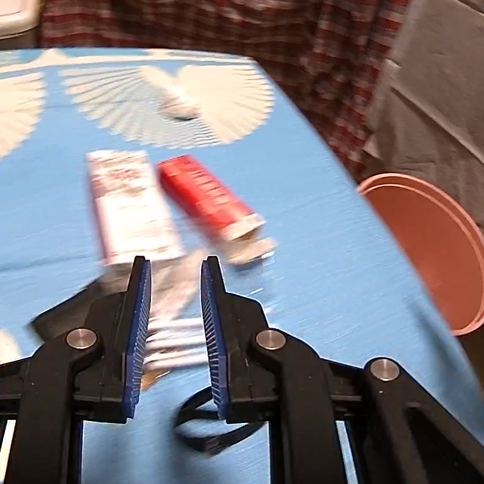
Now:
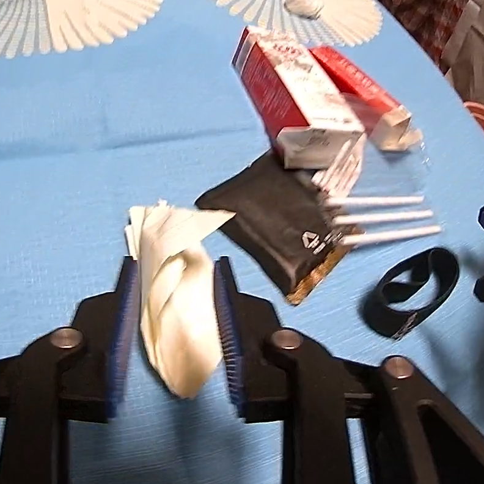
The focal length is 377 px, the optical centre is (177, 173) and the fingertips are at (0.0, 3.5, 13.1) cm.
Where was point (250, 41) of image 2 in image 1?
[91, 168]
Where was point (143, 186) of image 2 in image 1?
out of view
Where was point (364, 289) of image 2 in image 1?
[179, 408]
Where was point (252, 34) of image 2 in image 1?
[91, 161]
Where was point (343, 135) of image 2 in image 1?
[156, 263]
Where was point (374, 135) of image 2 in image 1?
[217, 249]
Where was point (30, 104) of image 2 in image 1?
out of view
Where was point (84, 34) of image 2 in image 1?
out of view
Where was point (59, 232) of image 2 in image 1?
out of view
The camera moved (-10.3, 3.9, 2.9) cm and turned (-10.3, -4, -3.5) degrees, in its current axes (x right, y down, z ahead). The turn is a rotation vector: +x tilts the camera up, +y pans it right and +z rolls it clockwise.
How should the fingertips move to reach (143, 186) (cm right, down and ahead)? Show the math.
Match in image 1: out of view, so can't triangulate
Depth by eye ≈ 22.4 cm
Right of the camera = (x − centre x) × depth / focal length = (143 − 177) × 22.4 / 377 = -2.0 cm
Down from the camera = (y − centre y) × depth / focal length = (186 − 173) × 22.4 / 377 = 0.8 cm
From the fingertips = (right, down, depth) − fingertips = (-2.0, 0.8, 22.4) − (0.0, 3.5, 13.1) = (-2.0, -2.7, 9.3) cm
Between the fingers? no
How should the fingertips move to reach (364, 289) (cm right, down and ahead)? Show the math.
Match in image 1: (179, 408)
Lens distortion: too large to triangulate
Depth by eye ≈ 19.9 cm
Right of the camera ≈ 11.3 cm
Down from the camera ≈ 7.0 cm
From the fingertips = (right, down, depth) − fingertips = (11.3, 7.0, 19.9) − (0.0, 3.5, 13.1) = (11.3, 3.5, 6.8) cm
Between the fingers? no
